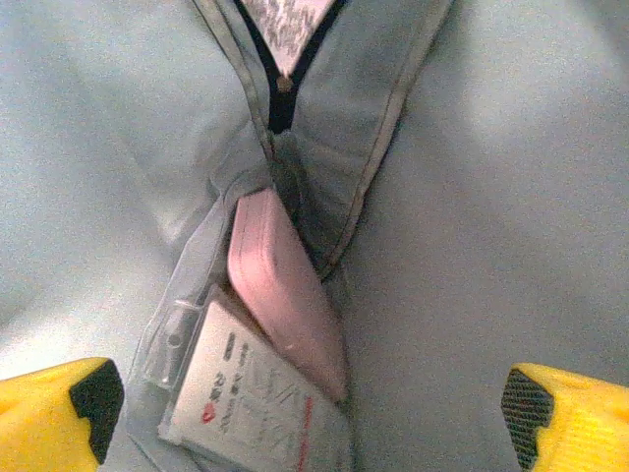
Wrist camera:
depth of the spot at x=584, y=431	2.7 inches
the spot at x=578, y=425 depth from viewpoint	2.7 inches
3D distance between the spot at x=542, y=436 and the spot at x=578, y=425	0.5 inches
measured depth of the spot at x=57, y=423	2.9 inches
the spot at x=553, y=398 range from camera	3.0 inches
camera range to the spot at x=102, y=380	3.4 inches
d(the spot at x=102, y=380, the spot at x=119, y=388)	0.4 inches
